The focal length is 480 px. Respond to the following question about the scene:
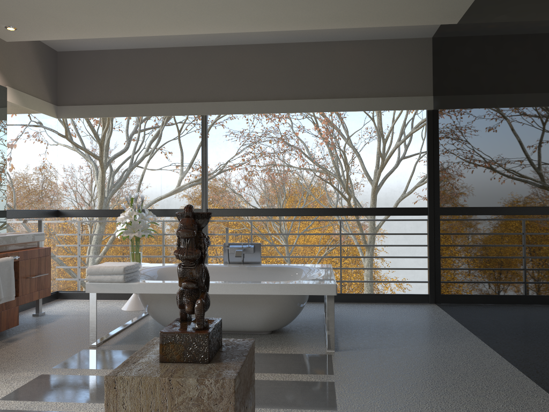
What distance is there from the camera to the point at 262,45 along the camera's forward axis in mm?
5544

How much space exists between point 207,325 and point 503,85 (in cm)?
301

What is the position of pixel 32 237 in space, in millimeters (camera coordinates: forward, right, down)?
(4529, -2306, 344)

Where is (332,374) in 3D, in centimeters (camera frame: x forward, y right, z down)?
(307, 38, 111)

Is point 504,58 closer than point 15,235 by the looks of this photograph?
Yes

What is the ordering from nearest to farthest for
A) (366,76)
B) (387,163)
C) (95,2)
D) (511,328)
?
(511,328) < (95,2) < (366,76) < (387,163)

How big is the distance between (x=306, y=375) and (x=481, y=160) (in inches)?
85.7

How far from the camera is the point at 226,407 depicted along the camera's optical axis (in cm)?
102

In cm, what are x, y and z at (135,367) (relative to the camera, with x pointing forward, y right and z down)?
(110, -32, 38)

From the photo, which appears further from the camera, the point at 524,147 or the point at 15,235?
the point at 15,235

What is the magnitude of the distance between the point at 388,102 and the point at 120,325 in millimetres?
3672

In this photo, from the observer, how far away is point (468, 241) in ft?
13.6

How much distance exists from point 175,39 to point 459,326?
4.22 meters

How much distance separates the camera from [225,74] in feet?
18.3

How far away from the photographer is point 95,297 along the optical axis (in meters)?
3.72

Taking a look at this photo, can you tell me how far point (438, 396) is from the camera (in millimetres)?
2687

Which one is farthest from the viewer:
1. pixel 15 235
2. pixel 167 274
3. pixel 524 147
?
pixel 167 274

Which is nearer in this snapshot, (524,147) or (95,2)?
(524,147)

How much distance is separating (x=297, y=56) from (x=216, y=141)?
8.16ft

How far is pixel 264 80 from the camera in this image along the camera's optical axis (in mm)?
5531

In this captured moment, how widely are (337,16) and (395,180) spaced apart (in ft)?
11.8

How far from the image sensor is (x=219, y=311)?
12.8ft

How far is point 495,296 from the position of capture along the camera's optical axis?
139 inches
